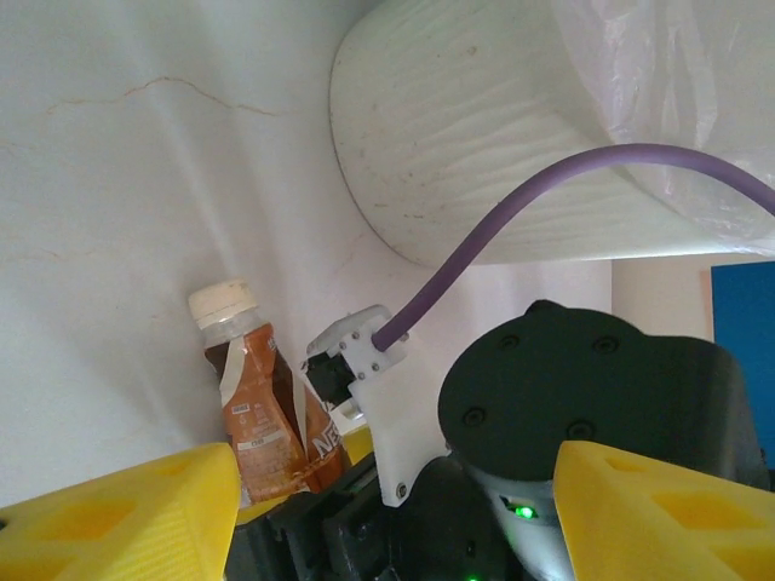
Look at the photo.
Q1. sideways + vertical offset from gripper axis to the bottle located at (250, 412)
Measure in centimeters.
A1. Left 6.9 centimeters, down 8.1 centimeters.

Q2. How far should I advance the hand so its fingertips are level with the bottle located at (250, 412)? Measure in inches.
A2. 4.4 inches.

